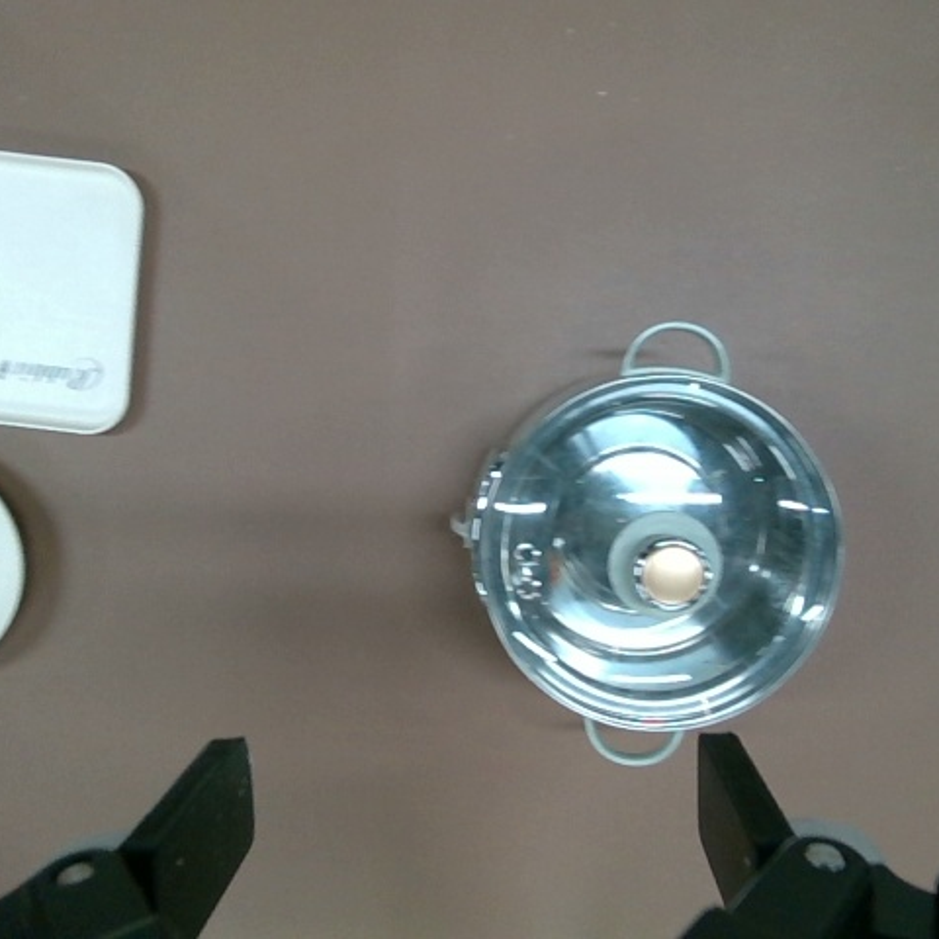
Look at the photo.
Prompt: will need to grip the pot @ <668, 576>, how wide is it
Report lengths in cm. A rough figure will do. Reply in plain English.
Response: From the image, the width of the pot @ <668, 576> is estimated at 24 cm.

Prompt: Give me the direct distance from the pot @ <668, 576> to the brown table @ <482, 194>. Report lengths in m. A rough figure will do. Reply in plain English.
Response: The distance separating the pot @ <668, 576> and the brown table @ <482, 194> is roughly 0.35 m.

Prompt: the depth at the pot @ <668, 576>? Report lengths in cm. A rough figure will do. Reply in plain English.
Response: From where the picture was taken, the pot @ <668, 576> is about 45 cm away.

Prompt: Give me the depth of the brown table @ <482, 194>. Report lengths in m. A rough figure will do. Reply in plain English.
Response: From where the picture was taken, the brown table @ <482, 194> is about 0.61 m away.

